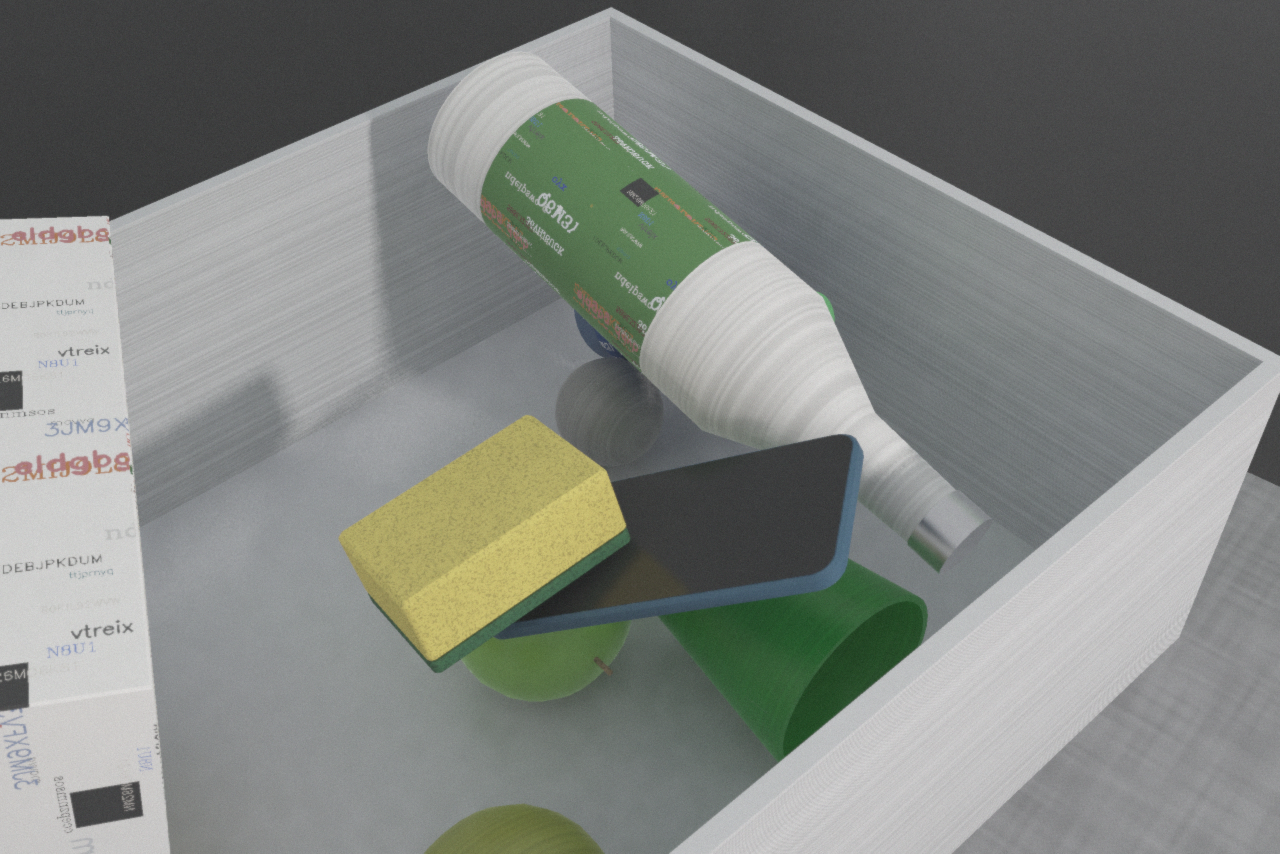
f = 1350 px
Prompt: What is the range offset of pixel column 1124, row 139 behind the bottle located at column 677, row 286, in m? Round it. Just the number.
Response: 1.57

Prompt: What's the distance to pixel column 852, row 342 from the camera position, in m? Round it. Just the number.
Response: 0.70

Prompt: Which sits further from the lens, the phone located at column 718, row 537 or the ball located at column 609, row 411?
Response: ball

